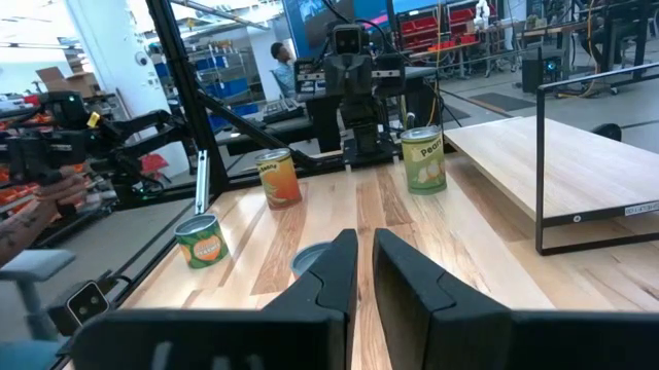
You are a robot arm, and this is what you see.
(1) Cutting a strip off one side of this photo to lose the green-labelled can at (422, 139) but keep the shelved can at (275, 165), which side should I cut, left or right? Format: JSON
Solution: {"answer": "right"}
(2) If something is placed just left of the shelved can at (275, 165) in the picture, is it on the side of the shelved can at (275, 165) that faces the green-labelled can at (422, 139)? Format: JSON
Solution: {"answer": "no"}
